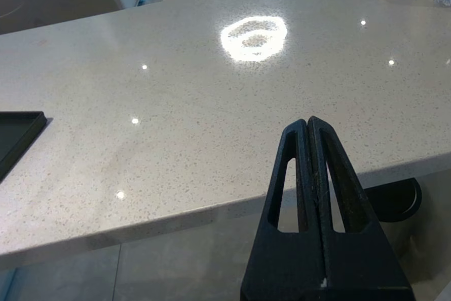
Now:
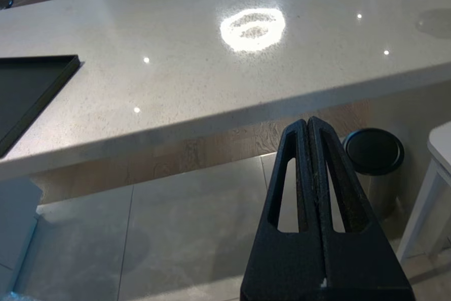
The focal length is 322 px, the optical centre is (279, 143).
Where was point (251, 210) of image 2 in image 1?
[251, 247]
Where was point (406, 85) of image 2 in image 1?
[447, 166]
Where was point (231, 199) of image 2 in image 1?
[230, 234]
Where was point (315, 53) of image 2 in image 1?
[333, 119]
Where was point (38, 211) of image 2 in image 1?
hidden
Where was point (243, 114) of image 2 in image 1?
[243, 207]
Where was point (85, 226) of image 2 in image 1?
[72, 262]
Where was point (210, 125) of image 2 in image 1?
[200, 220]
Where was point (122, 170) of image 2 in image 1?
hidden
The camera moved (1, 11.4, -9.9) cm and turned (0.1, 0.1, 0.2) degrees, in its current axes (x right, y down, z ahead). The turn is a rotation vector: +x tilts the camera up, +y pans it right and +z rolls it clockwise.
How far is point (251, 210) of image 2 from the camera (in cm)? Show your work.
In image 1: (251, 247)
Lens distortion: small
Corrected for the turn = (251, 247) rotated by (-0.1, -0.1, -0.2) degrees = (251, 248)
Parallax in y = 248 − 210 = 38 px
Pixels from centre = 248 − 143 = 105 px
Depth = (focal length × move down − pixels from centre × move ahead) ÷ parallax = (322 × 11.4 − 105 × (-9.9)) ÷ 38 = (3670.8 − (-1039.5)) ÷ 38 = 4710.3 ÷ 38 = 124.0 cm
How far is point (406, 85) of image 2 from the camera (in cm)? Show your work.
In image 1: (447, 166)
Lens distortion: small
Corrected for the turn = (447, 166) rotated by (-0.1, -0.1, -0.2) degrees = (446, 166)
Parallax in y = 166 − 85 = 81 px
Pixels from centre = 166 − 143 = 23 px
Depth = (focal length × move down − pixels from centre × move ahead) ÷ parallax = (322 × 11.4 − 23 × (-9.9)) ÷ 81 = (3670.8 − (-227.7)) ÷ 81 = 3898.5 ÷ 81 = 48.1 cm
